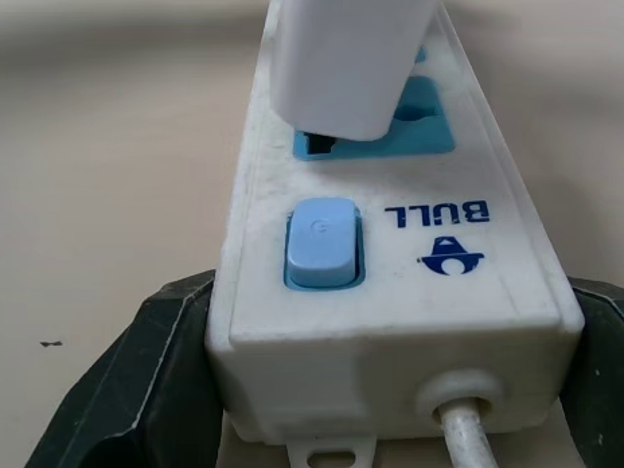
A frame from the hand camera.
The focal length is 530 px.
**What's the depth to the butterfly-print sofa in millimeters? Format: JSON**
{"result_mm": null}

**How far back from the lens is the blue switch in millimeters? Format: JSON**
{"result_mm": 81}

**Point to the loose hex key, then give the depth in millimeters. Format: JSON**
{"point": null, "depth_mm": null}

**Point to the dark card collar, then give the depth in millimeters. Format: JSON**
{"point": null, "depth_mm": null}

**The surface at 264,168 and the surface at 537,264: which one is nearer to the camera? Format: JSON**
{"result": "surface at 537,264"}

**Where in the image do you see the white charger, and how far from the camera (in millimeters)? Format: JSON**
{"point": [358, 22], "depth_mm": 81}

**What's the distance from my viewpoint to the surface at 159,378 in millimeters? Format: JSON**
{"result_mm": 63}

